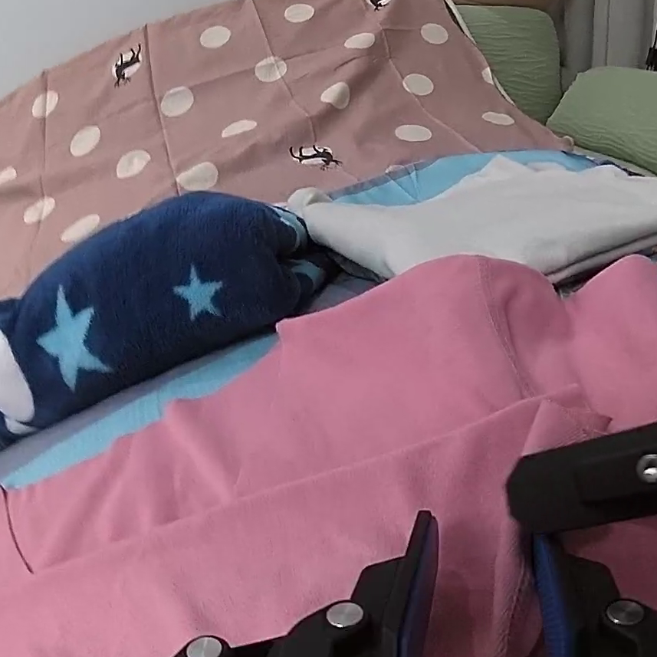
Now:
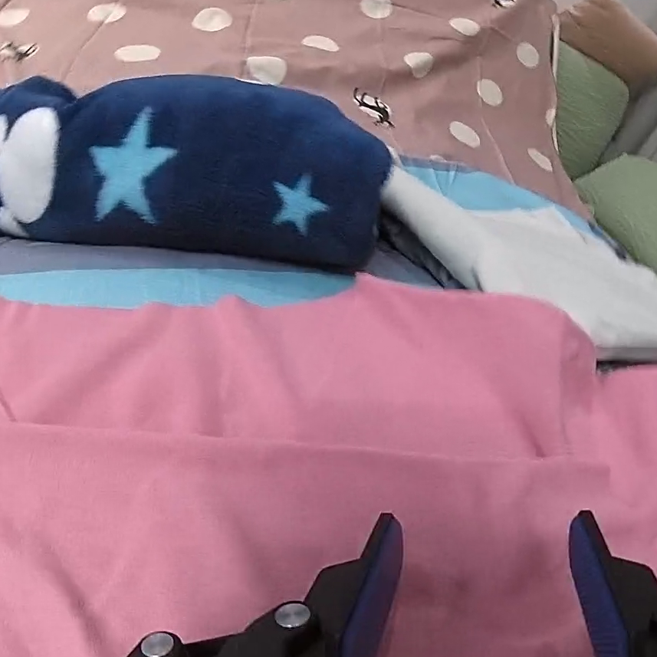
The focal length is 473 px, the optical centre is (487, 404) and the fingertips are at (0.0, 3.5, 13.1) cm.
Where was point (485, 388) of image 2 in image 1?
[424, 370]
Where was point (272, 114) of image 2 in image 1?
[148, 234]
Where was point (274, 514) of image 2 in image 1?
[216, 573]
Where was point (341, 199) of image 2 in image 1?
[228, 271]
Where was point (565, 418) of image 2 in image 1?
[524, 360]
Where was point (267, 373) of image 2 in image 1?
[211, 452]
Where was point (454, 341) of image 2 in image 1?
[381, 340]
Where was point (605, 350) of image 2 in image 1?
[560, 271]
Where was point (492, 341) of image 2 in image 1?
[417, 322]
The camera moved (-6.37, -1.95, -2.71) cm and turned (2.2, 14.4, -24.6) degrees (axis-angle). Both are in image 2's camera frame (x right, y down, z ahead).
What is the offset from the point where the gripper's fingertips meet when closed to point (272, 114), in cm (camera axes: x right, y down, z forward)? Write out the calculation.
Same point in image 1: (148, 234)
Lens distortion: too large to triangulate
Estimated depth ≈ 17.4 cm
Right of the camera ≈ -10.0 cm
Down from the camera ≈ -13.6 cm
Offset = (right, down, depth) − fingertips = (-10.0, -13.6, 17.4) − (0.0, 3.5, 13.1) = (-10.0, -17.1, 4.3) cm
If I closed now, would that point be between the fingertips? no
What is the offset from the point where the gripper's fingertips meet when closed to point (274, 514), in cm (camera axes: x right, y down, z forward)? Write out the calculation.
Same point in image 1: (216, 573)
Lens distortion: too large to triangulate
Estimated depth ≈ 12.2 cm
Right of the camera ≈ -6.0 cm
Down from the camera ≈ 3.1 cm
Offset = (right, down, depth) − fingertips = (-6.0, 3.1, 12.2) − (0.0, 3.5, 13.1) = (-6.0, -0.4, -0.9) cm
If I closed now, would that point be between the fingertips? no
